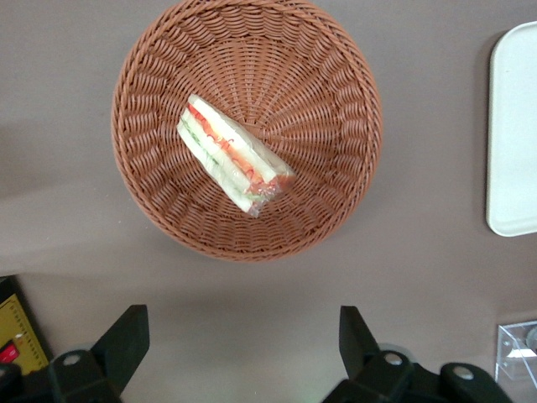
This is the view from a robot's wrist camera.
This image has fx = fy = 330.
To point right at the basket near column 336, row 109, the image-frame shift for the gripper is up.
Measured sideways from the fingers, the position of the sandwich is two centimetres to the left.
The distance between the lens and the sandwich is thirty-one centimetres.
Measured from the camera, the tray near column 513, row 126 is forty-one centimetres away.
